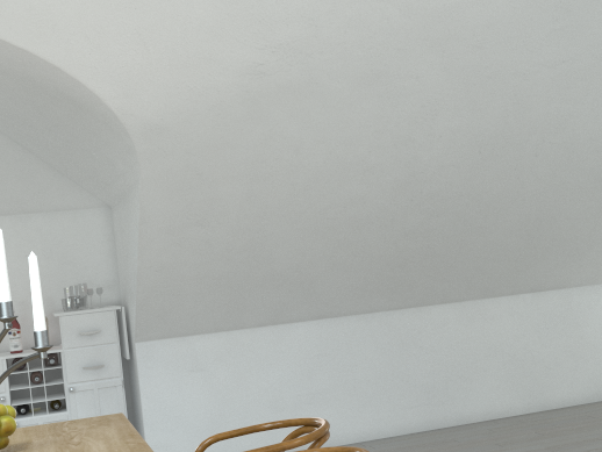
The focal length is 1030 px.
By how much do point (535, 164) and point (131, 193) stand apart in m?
2.51

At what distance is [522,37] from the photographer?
556cm

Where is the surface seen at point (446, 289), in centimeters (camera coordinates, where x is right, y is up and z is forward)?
(106, -46, 740)

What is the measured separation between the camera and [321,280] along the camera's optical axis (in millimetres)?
6927

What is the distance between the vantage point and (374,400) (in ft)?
24.2

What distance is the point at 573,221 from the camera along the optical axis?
23.3ft

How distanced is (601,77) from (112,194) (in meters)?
3.26

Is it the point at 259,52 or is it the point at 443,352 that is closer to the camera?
the point at 259,52

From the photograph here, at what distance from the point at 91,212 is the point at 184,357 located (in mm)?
1373

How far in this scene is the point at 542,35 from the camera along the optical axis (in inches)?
220

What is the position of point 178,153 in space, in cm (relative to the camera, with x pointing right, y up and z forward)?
(-66, 39, 566)

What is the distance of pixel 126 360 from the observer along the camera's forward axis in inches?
302

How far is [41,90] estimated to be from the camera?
18.2 feet

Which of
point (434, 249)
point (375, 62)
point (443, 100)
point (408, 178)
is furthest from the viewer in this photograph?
point (434, 249)

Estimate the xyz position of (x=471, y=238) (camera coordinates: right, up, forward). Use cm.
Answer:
(116, -9, 696)

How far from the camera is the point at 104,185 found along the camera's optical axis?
693 centimetres

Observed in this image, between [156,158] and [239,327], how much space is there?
1.85 m

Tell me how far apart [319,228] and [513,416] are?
235 centimetres

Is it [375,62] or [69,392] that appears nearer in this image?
[375,62]

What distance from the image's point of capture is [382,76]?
555cm

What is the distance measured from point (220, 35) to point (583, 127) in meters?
2.48

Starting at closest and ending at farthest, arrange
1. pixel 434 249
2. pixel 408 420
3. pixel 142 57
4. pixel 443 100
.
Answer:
pixel 142 57 < pixel 443 100 < pixel 434 249 < pixel 408 420
